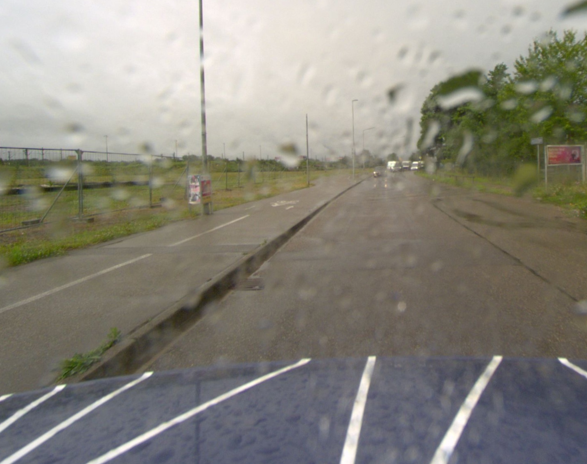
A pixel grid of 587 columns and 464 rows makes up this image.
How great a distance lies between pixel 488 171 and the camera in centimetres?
3018

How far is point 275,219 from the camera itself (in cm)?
1138

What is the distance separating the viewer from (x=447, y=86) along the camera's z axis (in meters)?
47.9

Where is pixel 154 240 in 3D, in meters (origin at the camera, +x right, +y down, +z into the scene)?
(-2.94, 0.10, 9.29)

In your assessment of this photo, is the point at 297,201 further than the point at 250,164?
No

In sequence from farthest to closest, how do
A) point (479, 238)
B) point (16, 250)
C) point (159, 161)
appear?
point (159, 161) → point (16, 250) → point (479, 238)

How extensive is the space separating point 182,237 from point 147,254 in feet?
4.89

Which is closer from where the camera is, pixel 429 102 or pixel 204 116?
pixel 204 116

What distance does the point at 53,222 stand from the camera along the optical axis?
1349cm

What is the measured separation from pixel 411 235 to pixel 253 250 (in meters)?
3.50

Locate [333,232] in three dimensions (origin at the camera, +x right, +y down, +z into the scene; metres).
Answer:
(1.08, 0.00, 9.50)

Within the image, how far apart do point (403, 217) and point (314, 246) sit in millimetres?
4191

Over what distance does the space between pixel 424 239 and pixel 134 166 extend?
1042 cm

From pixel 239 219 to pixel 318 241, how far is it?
3.84m

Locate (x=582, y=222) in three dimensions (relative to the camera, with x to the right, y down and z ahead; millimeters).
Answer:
(7548, -137, 8516)

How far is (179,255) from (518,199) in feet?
42.1

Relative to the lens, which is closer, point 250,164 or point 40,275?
point 40,275

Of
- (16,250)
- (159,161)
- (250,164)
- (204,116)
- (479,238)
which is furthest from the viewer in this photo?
(250,164)

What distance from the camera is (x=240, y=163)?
2835 cm

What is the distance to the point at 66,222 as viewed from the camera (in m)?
12.9

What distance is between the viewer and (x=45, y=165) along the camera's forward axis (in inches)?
412

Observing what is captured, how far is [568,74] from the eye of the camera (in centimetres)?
1675

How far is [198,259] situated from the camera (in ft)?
23.3
